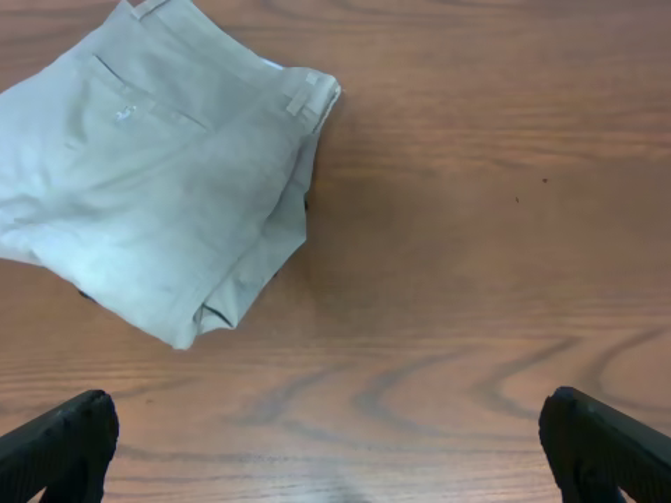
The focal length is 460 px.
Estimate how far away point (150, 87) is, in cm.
37.8
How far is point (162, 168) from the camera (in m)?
0.341
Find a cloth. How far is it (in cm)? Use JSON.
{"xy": [126, 176], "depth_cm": 34.2}
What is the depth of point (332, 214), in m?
0.466
